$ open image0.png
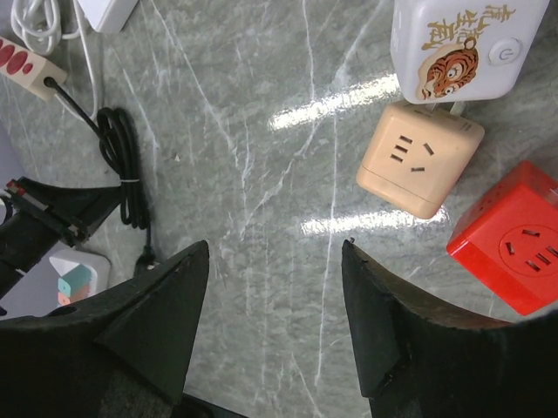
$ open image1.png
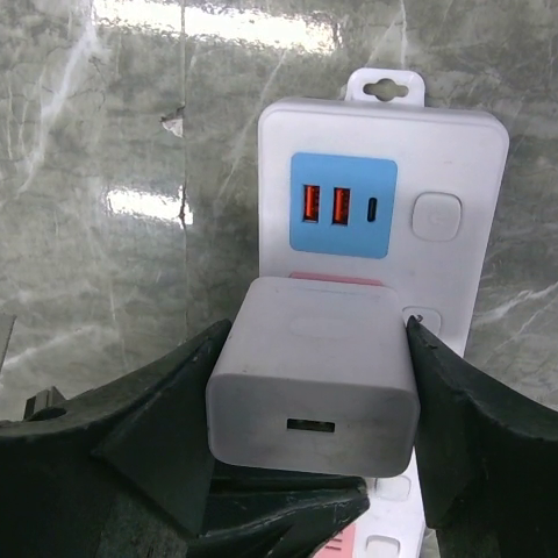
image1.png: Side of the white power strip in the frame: right.
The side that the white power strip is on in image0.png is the left.
